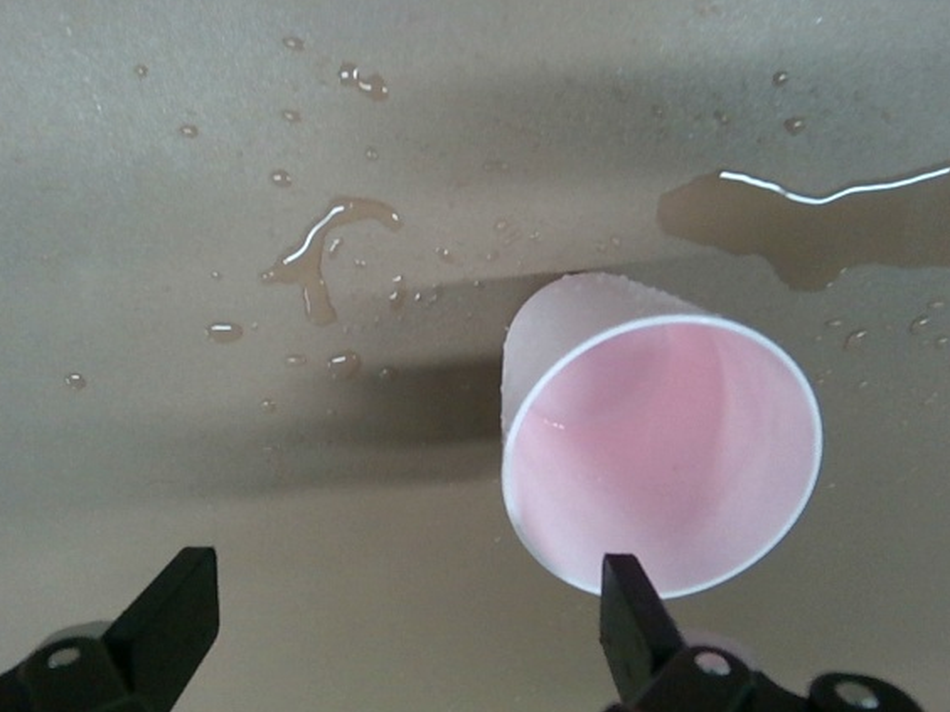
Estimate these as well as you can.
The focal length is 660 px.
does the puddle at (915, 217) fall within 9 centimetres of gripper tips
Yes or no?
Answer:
No
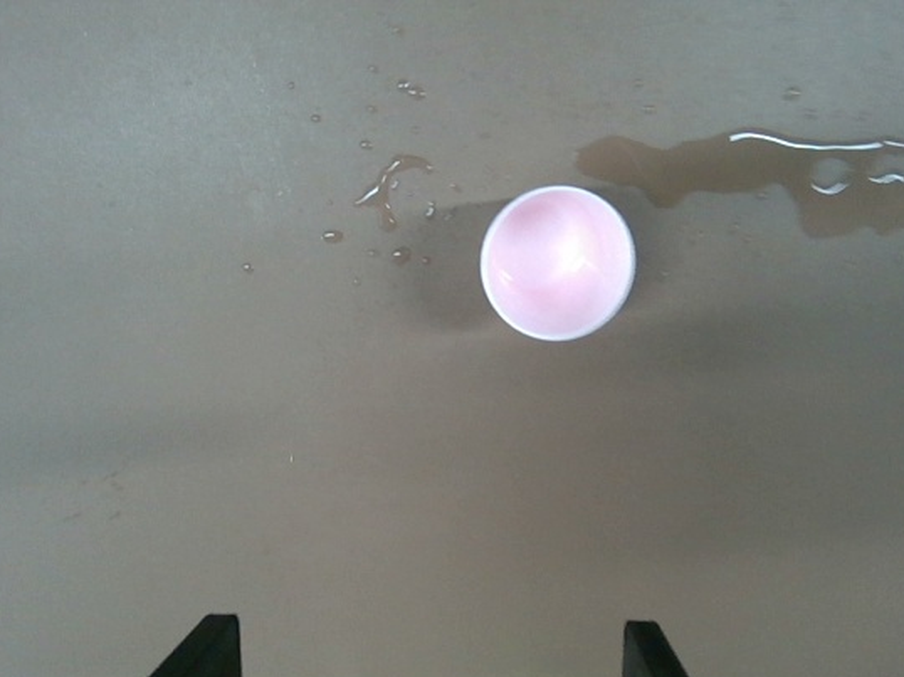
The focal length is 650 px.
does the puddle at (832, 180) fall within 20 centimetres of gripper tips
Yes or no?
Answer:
No
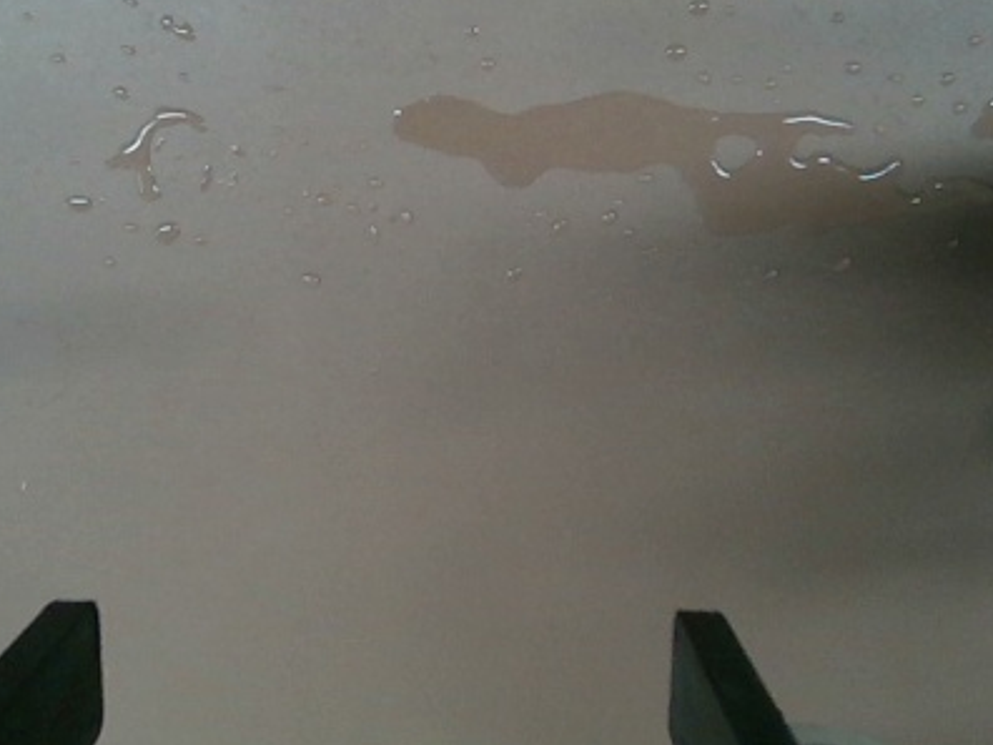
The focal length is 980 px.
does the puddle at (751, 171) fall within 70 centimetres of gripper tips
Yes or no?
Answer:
Yes
